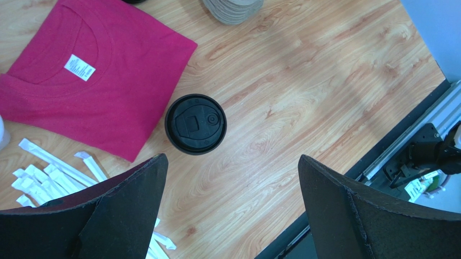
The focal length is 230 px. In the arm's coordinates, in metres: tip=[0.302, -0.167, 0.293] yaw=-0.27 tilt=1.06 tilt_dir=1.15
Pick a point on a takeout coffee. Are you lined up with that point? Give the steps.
Takeout coffee: pixel (195, 124)
Going straight down, the gripper lands at: (192, 166)
Offset right in the picture ≈ -0.007 m
Offset up in the picture ≈ 0.057 m
Picture right, in the arm's axes = (cos(yaw), sin(yaw)) = (cos(-0.27), sin(-0.27)) = (0.964, -0.267)
Picture up, in the arm's axes = (-sin(yaw), cos(yaw)) = (0.267, 0.964)
Move = offset right · picture right + offset up · picture up = -0.007 · (0.964, -0.267) + 0.057 · (0.267, 0.964) = (0.008, 0.057) m
Target = tip + move = (0.302, -0.167) + (0.008, 0.057) = (0.310, -0.110) m
Distance to move = √(0.008² + 0.057²) = 0.058 m
Lined up (within 0.02 m)? 0.058 ≥ 0.02, so no
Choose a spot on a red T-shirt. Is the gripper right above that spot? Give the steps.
Red T-shirt: pixel (92, 75)
Going straight down, the gripper lands at: (192, 166)
Offset right in the picture ≈ -0.167 m
Offset up in the picture ≈ 0.142 m
Picture right, in the arm's axes = (cos(yaw), sin(yaw)) = (cos(-0.27), sin(-0.27)) = (0.964, -0.267)
Picture up, in the arm's axes = (-sin(yaw), cos(yaw)) = (0.267, 0.964)
Move = offset right · picture right + offset up · picture up = -0.167 · (0.964, -0.267) + 0.142 · (0.267, 0.964) = (-0.123, 0.181) m
Target = tip + move = (0.302, -0.167) + (-0.123, 0.181) = (0.179, 0.014) m
Distance to move = √((-0.123)² + 0.181²) = 0.219 m
Lined up (within 0.02 m)? 0.219 ≥ 0.02, so no
